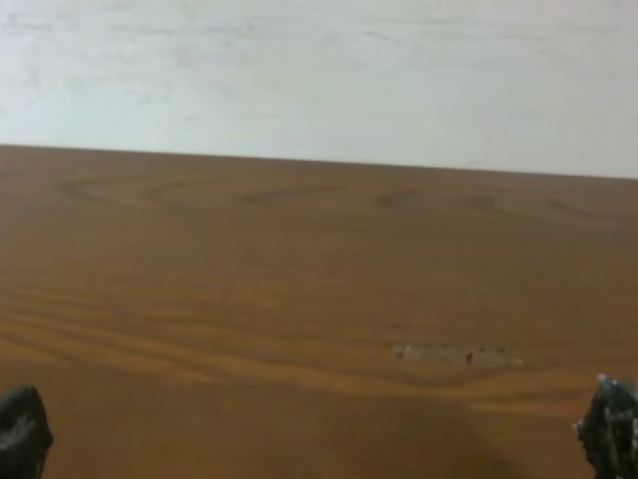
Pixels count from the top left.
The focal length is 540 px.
[request] What's the distance between the spot at (171, 314) and the spot at (630, 35)?
A: 30cm B: 82cm C: 50cm
[reply] C: 50cm
[request] I'd like to know which is nearer the camera: the spot at (116, 239) or the spot at (171, 314).
A: the spot at (116, 239) B: the spot at (171, 314)
[reply] B: the spot at (171, 314)
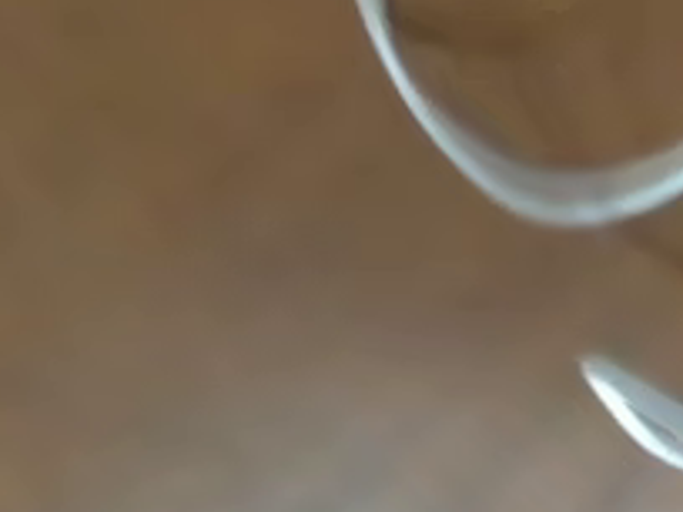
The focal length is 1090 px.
[request] What's the distance between the spot at (430, 309) and the spot at (634, 189)?
[reply] 5cm
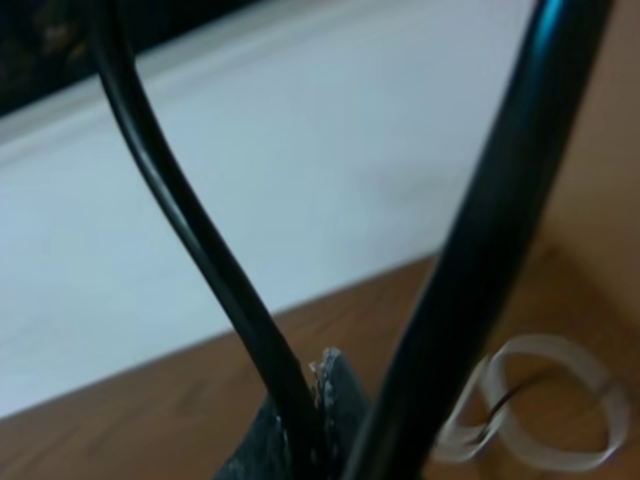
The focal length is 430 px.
[request] What's the distance between the spot at (634, 87) and the spot at (283, 290)?
A: 99cm B: 45cm
[reply] B: 45cm
